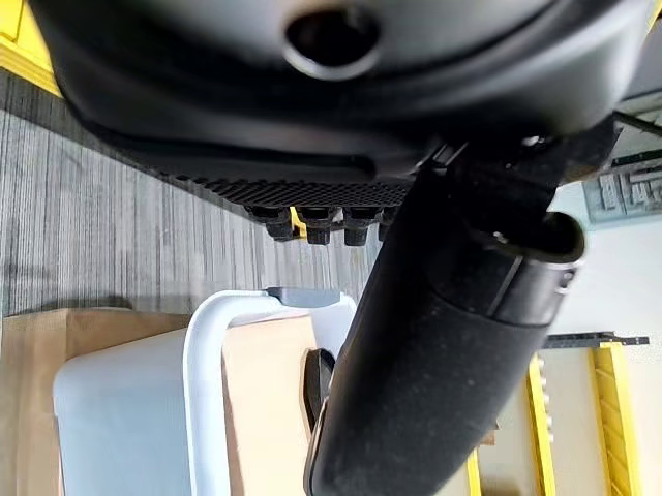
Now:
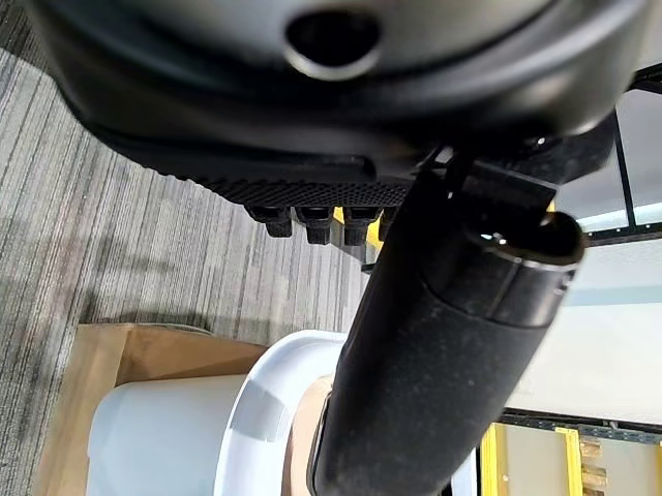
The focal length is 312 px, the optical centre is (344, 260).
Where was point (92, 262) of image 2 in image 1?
[4, 260]
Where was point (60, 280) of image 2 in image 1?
out of view
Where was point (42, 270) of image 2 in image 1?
out of view
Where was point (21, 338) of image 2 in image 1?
out of view
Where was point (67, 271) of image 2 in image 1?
out of view
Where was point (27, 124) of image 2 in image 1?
out of view
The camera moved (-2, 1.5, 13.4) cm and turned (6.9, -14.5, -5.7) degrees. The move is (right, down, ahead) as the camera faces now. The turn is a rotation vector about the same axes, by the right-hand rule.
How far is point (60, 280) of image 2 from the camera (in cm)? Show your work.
In image 1: out of view, so can't triangulate
Depth ≈ 43.3 cm
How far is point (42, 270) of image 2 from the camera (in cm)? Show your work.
In image 1: out of view, so can't triangulate
Depth ≈ 41.9 cm
